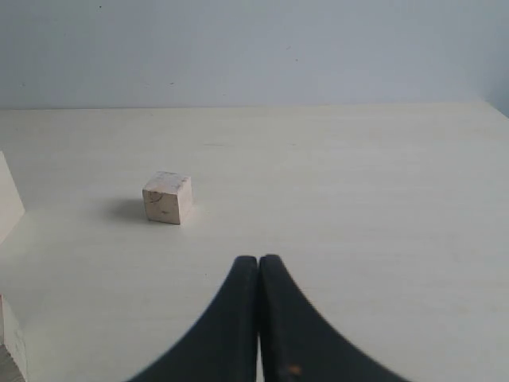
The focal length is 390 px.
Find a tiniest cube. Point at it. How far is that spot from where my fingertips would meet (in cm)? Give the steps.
Where the fingertips would meet: at (258, 288), depth ≈ 12.0 cm
Tiniest cube: at (166, 197), depth ≈ 40.0 cm
Ahead = object depth − fingertip depth = 40.0 − 12.0 = 28.0 cm
Right of the fingertips ≈ -9.0 cm
Down from the fingertips ≈ -1.4 cm
Distance = √(ahead² + right² + down²) = √(28.0² + (-9.0)² + (-1.4)²) = 29.4 cm
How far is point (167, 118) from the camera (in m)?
0.637
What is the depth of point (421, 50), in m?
0.627
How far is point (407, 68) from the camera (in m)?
0.643
